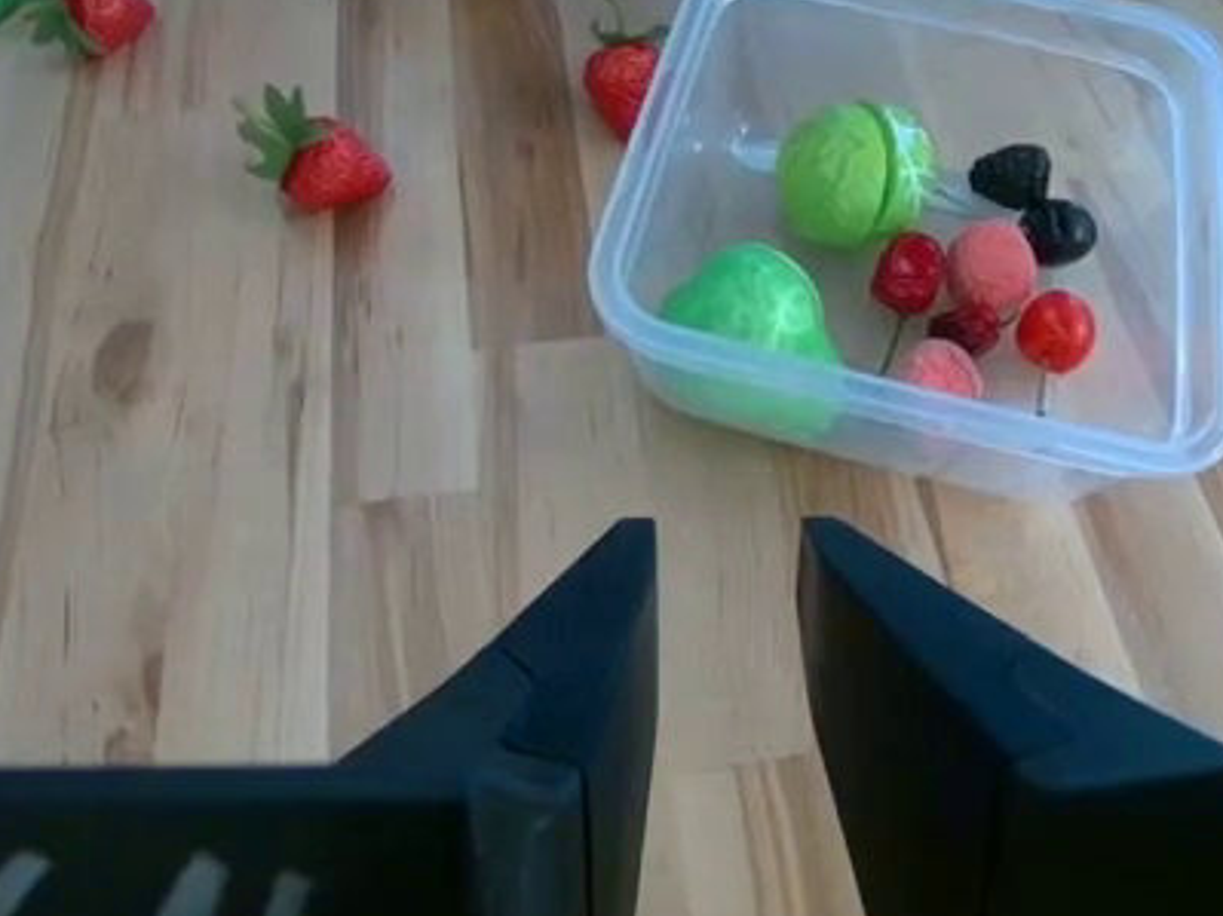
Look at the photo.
Does the width of the red berry @ (1052, 326) exceed 5 cm?
Answer:
no
Depth reading at the red berry @ (1052, 326) (cm)? Round it.
Answer:
31 cm
What is the Euclidean distance between the red berry @ (1052, 326) and the small dark berry @ (1006, 173) (cm)? Round it.
Answer:
6 cm
